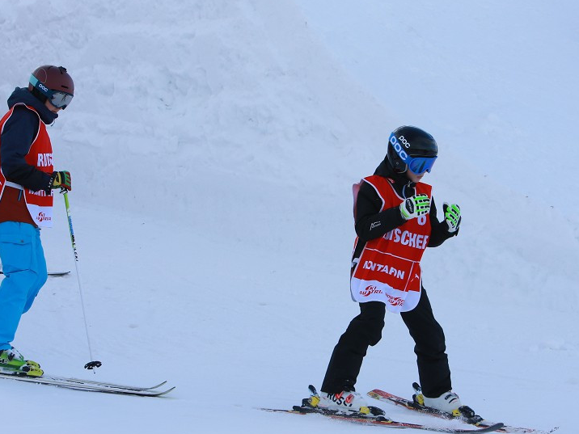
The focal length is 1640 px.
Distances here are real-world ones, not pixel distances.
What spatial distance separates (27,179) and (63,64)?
13370 mm

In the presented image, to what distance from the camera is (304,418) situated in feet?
31.6

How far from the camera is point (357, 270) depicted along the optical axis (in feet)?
33.2

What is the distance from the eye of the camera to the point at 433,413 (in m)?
10.5

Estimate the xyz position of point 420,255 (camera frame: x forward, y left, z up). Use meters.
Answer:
(10.25, -0.82, -0.24)

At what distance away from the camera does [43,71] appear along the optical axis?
36.9ft

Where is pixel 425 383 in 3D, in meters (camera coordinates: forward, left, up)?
(10.64, -0.88, -1.08)

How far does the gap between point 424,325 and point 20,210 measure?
9.56ft

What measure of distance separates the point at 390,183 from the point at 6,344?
3.07m

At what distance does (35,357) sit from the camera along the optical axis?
12952 mm

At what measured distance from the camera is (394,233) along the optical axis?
397 inches

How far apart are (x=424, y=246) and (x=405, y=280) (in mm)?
346

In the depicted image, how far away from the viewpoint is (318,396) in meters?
10.1

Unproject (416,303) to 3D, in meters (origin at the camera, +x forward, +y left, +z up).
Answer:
(10.17, -0.79, -0.54)

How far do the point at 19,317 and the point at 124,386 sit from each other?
3.32 ft

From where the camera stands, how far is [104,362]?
12.9 metres

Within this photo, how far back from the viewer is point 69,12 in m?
24.9
